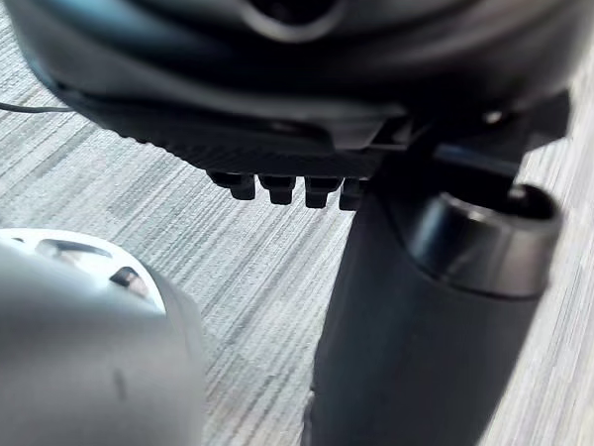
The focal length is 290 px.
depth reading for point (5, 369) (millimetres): 152
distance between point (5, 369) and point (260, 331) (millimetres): 388
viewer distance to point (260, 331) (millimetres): 512
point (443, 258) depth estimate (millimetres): 41
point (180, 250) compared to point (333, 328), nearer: point (333, 328)
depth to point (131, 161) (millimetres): 503
